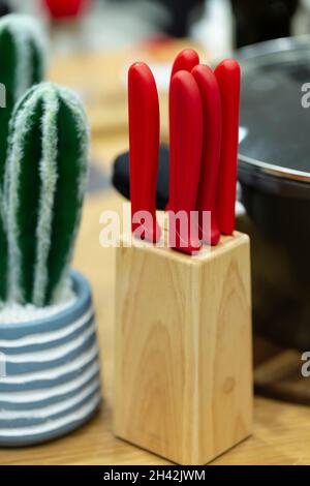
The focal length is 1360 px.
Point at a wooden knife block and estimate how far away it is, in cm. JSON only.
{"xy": [184, 351], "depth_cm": 85.8}
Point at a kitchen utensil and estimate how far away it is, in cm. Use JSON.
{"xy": [209, 150], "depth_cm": 82.6}
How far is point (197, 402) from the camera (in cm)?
86.6
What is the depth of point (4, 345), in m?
0.883
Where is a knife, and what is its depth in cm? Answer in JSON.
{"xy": [185, 159], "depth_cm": 81.9}
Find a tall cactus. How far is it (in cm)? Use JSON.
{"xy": [43, 192], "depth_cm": 87.2}
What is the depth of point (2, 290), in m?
0.912
